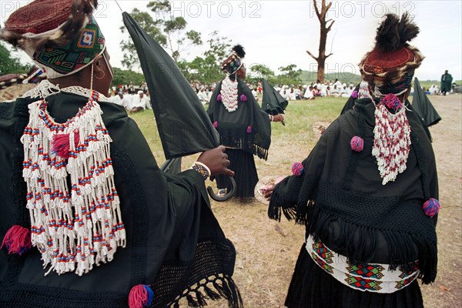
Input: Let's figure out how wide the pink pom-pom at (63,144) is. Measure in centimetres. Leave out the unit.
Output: 6.4
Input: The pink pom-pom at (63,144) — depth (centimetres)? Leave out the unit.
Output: 90.1
